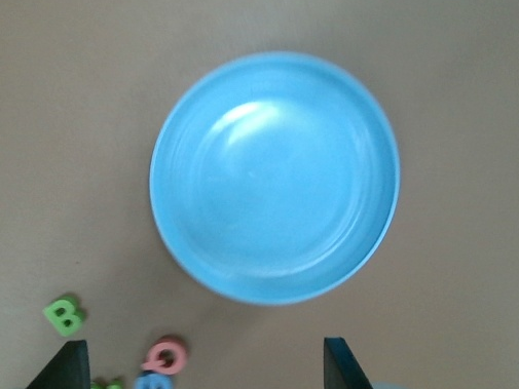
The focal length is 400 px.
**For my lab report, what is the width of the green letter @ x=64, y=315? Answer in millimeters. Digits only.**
26

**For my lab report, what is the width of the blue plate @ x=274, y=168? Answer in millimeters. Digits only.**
195

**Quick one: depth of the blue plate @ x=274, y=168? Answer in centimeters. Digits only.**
33

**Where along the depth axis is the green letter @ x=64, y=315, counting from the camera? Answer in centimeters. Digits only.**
34

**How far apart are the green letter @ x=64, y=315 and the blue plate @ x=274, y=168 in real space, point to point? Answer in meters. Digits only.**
0.22

